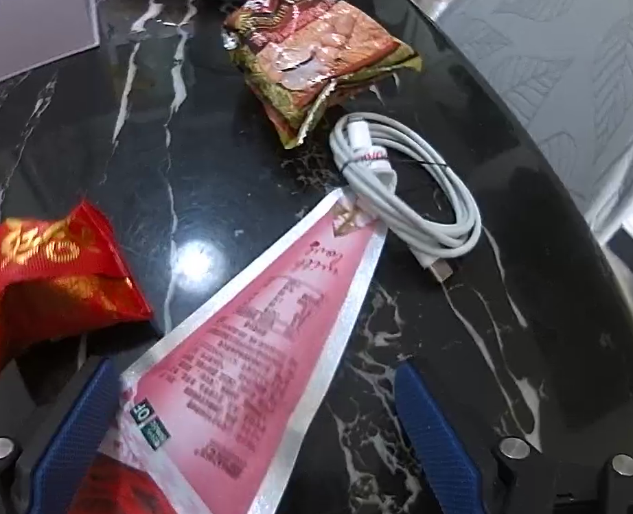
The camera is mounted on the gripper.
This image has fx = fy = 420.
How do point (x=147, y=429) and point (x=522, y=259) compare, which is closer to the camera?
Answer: point (x=147, y=429)
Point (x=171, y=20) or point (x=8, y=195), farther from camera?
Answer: point (x=171, y=20)
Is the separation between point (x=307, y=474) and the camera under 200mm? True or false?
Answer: true
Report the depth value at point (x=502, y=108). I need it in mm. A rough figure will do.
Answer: roughly 217mm
